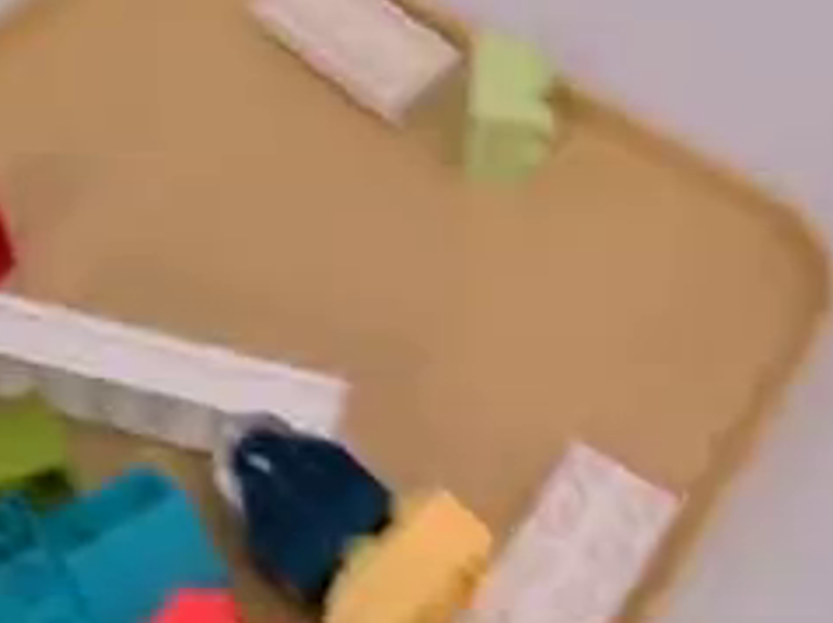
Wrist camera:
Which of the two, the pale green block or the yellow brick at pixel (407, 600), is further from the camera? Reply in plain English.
When the pale green block and the yellow brick at pixel (407, 600) are compared by camera distance, the farther is the pale green block.
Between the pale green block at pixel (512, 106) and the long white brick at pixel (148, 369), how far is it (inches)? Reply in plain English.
Between the long white brick at pixel (148, 369) and the pale green block, the distance is 5.5 inches.
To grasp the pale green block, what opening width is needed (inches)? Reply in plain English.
In reality, the pale green block is 1.0 inches wide.
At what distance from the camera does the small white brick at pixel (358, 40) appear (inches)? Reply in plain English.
By my estimate, the small white brick at pixel (358, 40) is 17.3 inches from the camera.
